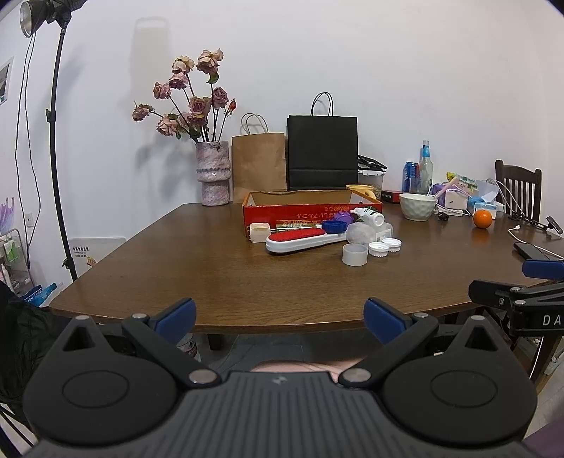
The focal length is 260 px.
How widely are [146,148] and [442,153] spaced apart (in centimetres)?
132.0

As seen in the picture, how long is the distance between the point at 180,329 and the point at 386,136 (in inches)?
43.29

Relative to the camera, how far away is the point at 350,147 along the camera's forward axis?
89.5 cm

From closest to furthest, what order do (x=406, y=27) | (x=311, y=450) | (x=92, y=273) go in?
(x=311, y=450) < (x=92, y=273) < (x=406, y=27)

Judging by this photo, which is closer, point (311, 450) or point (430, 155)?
point (311, 450)

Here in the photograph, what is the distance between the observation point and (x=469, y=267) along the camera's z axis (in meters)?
0.41

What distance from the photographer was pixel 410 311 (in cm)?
30.3

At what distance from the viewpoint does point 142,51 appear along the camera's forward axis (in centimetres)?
84.5

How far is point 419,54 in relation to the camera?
0.85m

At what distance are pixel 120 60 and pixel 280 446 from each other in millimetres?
1398

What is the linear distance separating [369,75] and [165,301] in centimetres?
108.1

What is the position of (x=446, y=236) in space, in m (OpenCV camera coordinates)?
(0.418, 0.004, 0.573)

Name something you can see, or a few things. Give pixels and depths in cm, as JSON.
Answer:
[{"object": "red cardboard box", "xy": [310, 210], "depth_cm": 59.2}, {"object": "black bag", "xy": [323, 153], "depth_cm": 90.7}, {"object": "wooden table", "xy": [212, 275], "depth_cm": 42.0}, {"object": "grey cup-like cap", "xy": [354, 254], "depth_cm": 43.5}, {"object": "small white bottle", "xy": [368, 215], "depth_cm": 51.5}, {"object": "brown bag", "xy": [258, 162], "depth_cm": 96.2}]

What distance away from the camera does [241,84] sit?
0.92 meters

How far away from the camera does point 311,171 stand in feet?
3.04

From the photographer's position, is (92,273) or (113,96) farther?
(113,96)

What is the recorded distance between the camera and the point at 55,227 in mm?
1092

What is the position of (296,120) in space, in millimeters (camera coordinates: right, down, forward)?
(54, -410, 878)
